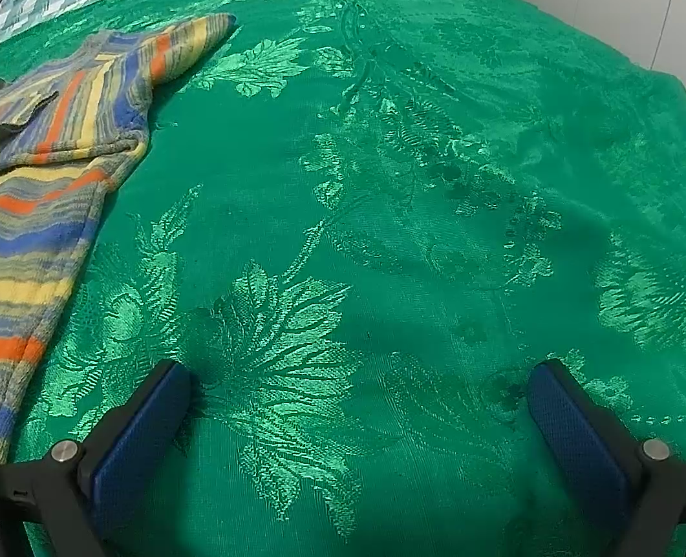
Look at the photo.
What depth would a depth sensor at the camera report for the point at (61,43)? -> 0.340 m
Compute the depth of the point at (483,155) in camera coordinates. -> 0.140 m
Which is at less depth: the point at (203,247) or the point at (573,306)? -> The point at (573,306)
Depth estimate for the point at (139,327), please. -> 0.109 m
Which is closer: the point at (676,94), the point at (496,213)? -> The point at (496,213)
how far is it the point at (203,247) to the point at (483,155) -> 0.108 m
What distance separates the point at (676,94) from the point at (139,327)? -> 0.306 m
